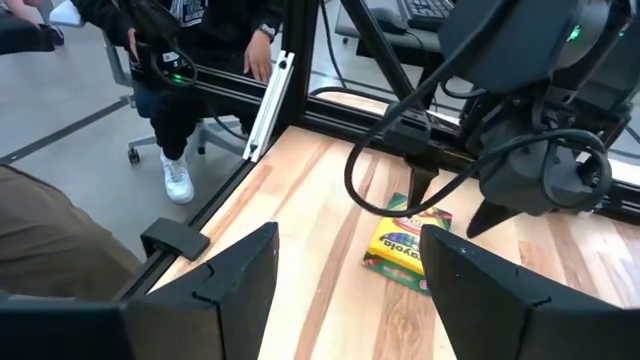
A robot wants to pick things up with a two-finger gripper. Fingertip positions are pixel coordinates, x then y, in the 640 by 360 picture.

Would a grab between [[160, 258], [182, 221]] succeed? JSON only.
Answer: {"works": true}

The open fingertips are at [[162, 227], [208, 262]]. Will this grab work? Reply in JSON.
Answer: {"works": false, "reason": "finger_hits_object"}

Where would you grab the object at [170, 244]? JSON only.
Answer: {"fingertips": [[156, 259], [194, 223]]}

